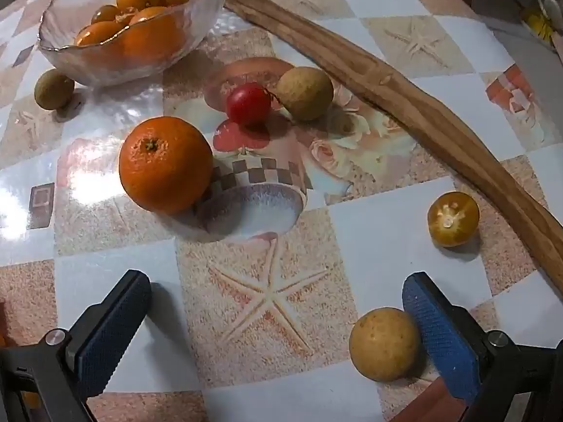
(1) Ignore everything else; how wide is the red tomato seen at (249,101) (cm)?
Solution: 2.0
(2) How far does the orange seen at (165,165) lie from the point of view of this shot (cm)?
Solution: 10.1
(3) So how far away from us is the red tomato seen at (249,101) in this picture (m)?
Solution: 0.129
